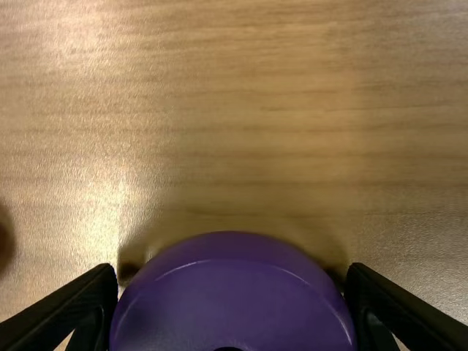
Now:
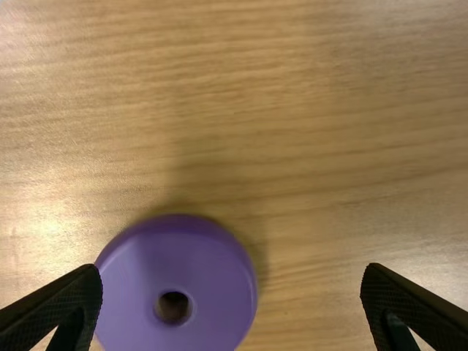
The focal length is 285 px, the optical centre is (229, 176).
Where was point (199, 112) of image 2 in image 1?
[413, 43]
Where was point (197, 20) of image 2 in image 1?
out of view
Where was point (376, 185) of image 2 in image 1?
out of view
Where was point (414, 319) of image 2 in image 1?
on the gripper
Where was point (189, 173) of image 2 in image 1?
[383, 137]
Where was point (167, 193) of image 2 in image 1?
[345, 164]
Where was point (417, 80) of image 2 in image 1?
out of view
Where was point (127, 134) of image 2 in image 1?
[301, 69]
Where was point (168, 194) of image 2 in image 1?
[346, 166]
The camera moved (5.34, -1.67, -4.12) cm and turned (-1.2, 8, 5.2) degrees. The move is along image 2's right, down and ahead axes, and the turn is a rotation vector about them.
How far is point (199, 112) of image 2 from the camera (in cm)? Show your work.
In image 1: (413, 43)
Lens distortion: small
With the camera's turn undone = (413, 43) rotated by (1.2, -8, -5.2) degrees = (351, 32)
Shift in x = 351 - 199 = 152 px
Pixels from centre = 351 - 229 = 122 px
Depth = (focal length · move right - pixels from centre · move ahead) / shift = (285 · 5.34 - 122 · (-4.12)) / 152 = (1521.9 - (-502.64)) / 152 = 2024.54 / 152 = 13.3 cm
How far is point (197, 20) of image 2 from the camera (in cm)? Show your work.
In image 1: out of view, so can't triangulate
Depth by eye ≈ 12.5 cm
